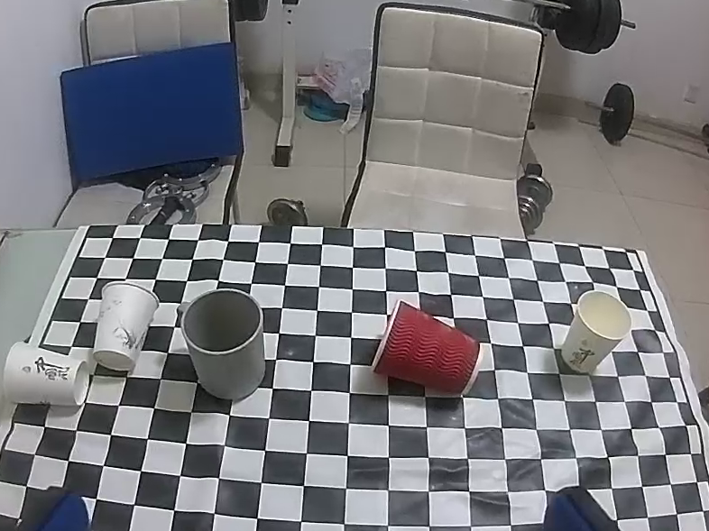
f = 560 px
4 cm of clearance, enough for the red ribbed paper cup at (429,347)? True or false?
false
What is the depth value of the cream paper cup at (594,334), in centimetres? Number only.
60.6
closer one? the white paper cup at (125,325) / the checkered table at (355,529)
checkered table
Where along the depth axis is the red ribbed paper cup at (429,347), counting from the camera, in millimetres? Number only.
606
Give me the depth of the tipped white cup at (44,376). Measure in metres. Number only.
0.592
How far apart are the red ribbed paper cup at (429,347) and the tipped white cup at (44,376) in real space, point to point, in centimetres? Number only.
44.4
